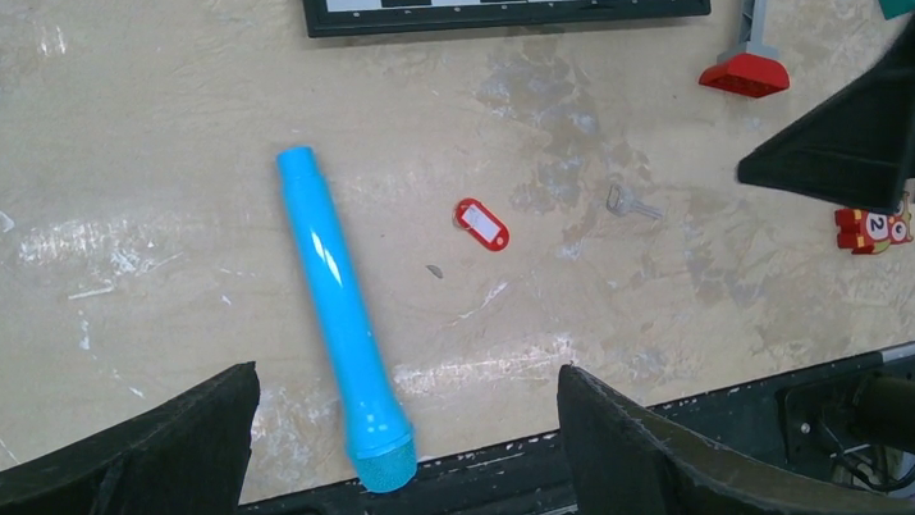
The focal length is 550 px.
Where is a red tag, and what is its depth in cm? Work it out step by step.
Position in the image: (475, 219)
Endpoints: (458, 203), (505, 246)
Size in pixels = √((505 - 458)² + (246 - 203)²) = 64 px
Physical size ≈ 4.9 cm
Distance = focal length · physical size / size in pixels = 550 · 4.9 / 64 = 42.1 cm
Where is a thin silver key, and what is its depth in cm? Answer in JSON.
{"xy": [622, 203], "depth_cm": 44.8}
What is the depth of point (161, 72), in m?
0.354
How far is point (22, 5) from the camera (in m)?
0.332
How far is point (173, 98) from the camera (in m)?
0.357
